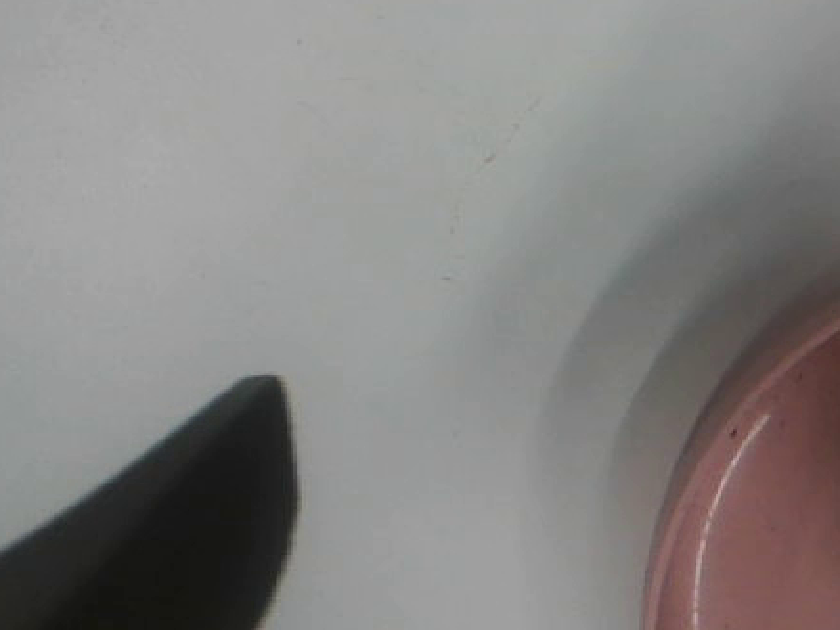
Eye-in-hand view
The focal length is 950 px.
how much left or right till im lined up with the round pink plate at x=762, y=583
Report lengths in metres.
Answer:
Right 0.060 m.
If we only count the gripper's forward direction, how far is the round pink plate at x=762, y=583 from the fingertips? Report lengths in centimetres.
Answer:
~11.2 cm.
